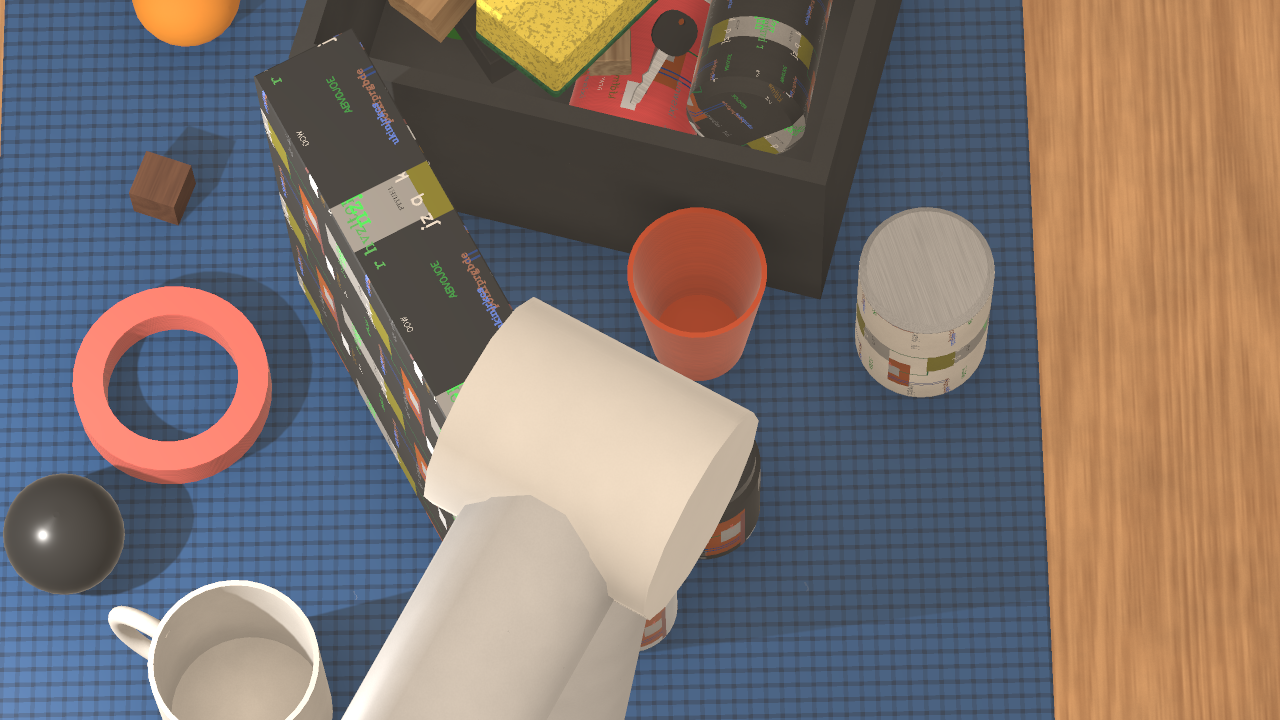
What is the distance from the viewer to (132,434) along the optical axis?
9.397ft

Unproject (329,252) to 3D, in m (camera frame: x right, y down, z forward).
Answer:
(-0.163, -0.057, 2.703)

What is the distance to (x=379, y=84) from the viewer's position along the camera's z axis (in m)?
2.639

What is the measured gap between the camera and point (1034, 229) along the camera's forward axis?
12.396 ft

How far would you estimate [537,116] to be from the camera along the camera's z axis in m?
2.768

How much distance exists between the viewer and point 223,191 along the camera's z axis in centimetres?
294.0

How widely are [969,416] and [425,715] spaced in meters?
0.748

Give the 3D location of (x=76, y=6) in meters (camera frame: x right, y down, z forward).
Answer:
(-0.327, -0.205, 2.982)

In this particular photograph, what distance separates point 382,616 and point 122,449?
0.173m

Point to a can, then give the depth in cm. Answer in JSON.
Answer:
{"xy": [923, 301], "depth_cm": 279.1}

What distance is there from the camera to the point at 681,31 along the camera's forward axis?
9.404 feet

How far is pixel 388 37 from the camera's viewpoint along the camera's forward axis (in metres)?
2.969

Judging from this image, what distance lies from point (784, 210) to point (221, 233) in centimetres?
34.4

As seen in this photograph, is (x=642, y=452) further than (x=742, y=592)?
No

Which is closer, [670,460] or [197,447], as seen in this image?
[670,460]

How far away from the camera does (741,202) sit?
9.204ft

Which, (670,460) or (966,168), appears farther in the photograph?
(966,168)

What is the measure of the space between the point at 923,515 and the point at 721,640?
134mm

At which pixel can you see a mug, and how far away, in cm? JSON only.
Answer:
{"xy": [230, 655], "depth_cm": 283.9}
